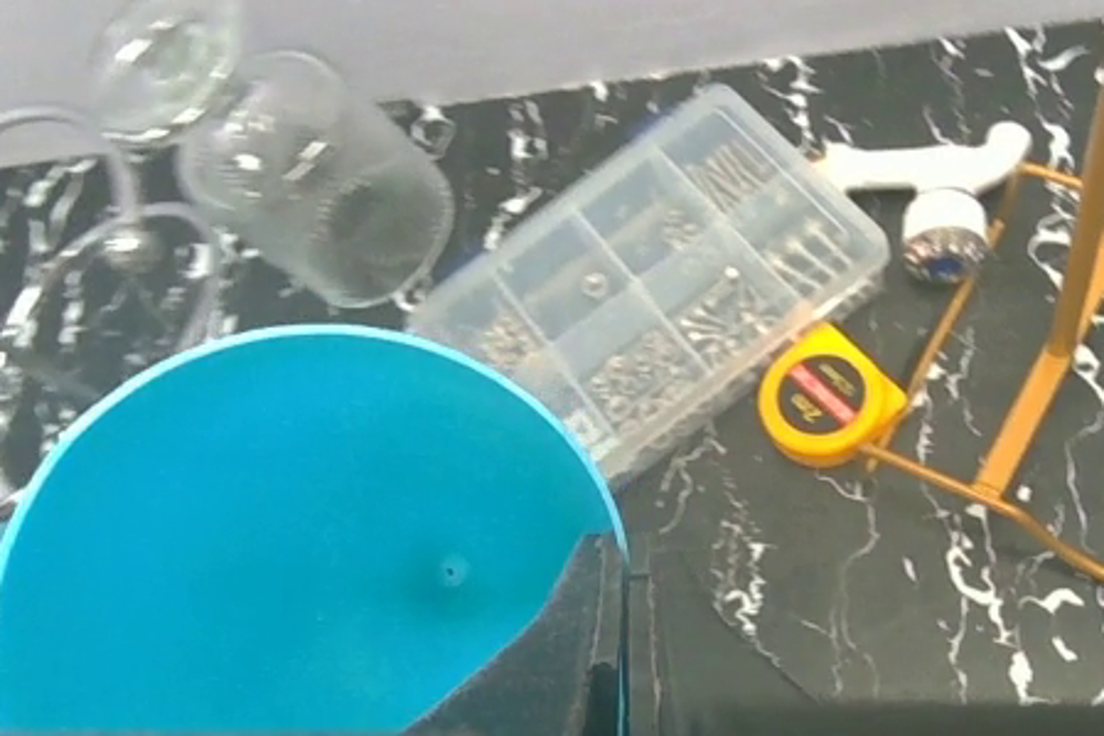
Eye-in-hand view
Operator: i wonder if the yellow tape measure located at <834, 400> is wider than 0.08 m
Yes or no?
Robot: No.
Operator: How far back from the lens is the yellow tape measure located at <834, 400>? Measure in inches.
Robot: Approx. 18.9 in.
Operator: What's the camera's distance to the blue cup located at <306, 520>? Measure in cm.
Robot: Approx. 17.2 cm.
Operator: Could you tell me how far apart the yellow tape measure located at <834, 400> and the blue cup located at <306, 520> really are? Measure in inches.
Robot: Approx. 13.4 in.
